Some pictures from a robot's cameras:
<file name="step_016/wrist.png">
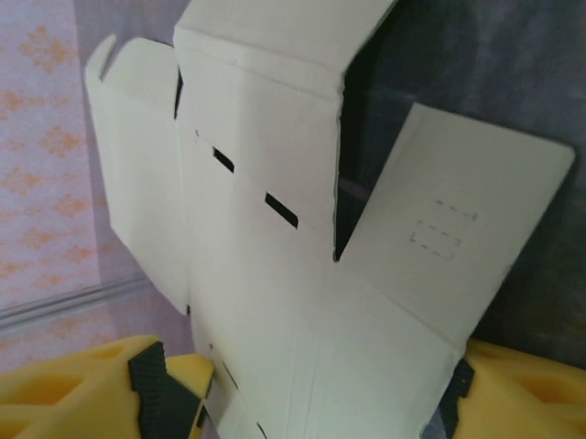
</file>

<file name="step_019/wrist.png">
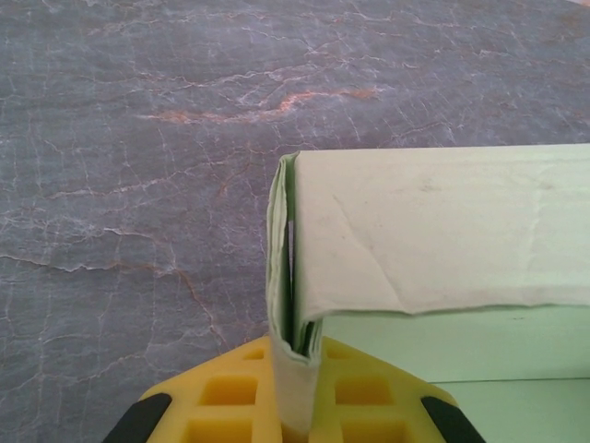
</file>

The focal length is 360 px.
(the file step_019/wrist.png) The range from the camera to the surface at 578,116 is 32.3 centimeters.
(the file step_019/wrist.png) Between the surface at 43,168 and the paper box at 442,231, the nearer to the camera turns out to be the paper box at 442,231.
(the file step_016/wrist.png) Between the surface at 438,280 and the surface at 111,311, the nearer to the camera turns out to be the surface at 438,280.
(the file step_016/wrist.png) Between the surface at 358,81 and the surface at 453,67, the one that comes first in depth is the surface at 453,67.
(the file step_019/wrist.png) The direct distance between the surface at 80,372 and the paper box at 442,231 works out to 15.9 centimeters.
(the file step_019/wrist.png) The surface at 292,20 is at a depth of 30.2 centimeters.
